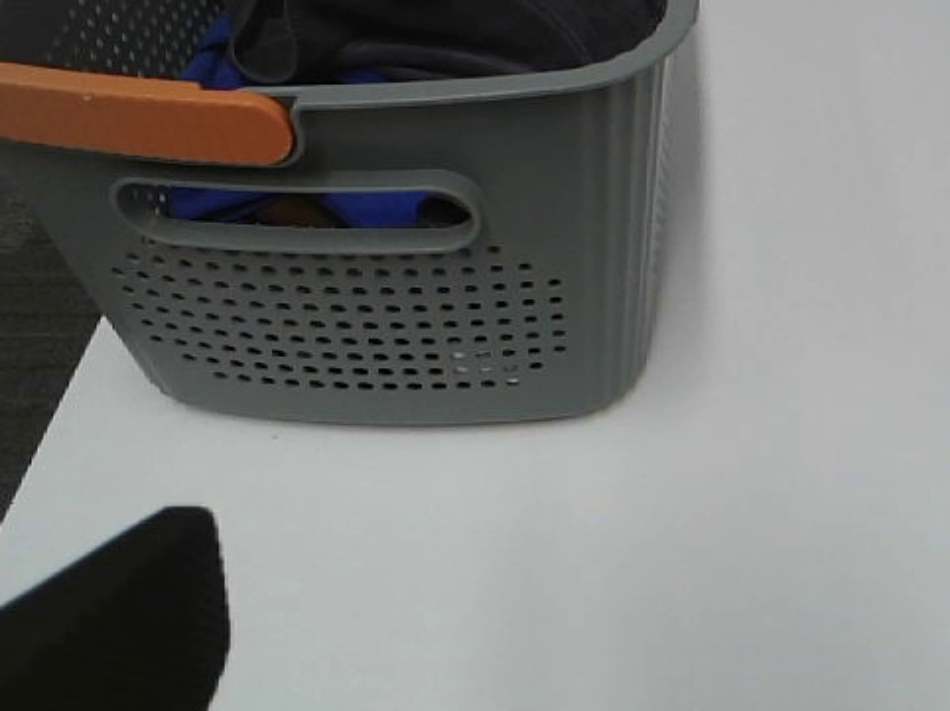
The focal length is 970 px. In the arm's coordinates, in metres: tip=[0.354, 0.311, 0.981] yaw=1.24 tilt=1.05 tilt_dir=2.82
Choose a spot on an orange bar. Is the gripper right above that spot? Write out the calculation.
Orange bar: pixel (133, 111)
Where the gripper would land: below the picture
Offset right in the picture ≈ -0.140 m
Offset up in the picture ≈ 0.179 m
Picture right, in the arm's axes = (cos(yaw), sin(yaw)) = (cos(1.24), sin(1.24)) = (0.325, 0.946)
Picture up, in the arm's axes = (-sin(yaw), cos(yaw)) = (-0.946, 0.325)
Move = offset right * picture right + offset up * picture up = -0.140 * (0.325, 0.946) + 0.179 * (-0.946, 0.325) = (-0.215, -0.074) m
Target = tip + move = (0.354, 0.311) + (-0.215, -0.074) = (0.139, 0.237) m
Length of the move = sqrt((-0.215)^2 + (-0.074)^2) = 0.227 m
Lined up (within 0.02 m)? 0.227 >= 0.02, so no
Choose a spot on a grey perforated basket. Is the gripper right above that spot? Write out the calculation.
Grey perforated basket: pixel (397, 280)
Where the gripper would land: below the picture
Offset right in the picture ≈ -0.076 m
Offset up in the picture ≈ 0.182 m
Picture right, in the arm's axes = (cos(yaw), sin(yaw)) = (cos(1.24), sin(1.24)) = (0.325, 0.946)
Picture up, in the arm's axes = (-sin(yaw), cos(yaw)) = (-0.946, 0.325)
Move = offset right * picture right + offset up * picture up = -0.076 * (0.325, 0.946) + 0.182 * (-0.946, 0.325) = (-0.197, -0.013) m
Target = tip + move = (0.354, 0.311) + (-0.197, -0.013) = (0.157, 0.298) m
Length of the move = sqrt((-0.197)^2 + (-0.013)^2) = 0.197 m
Lined up (within 0.02 m)? 0.197 >= 0.02, so no
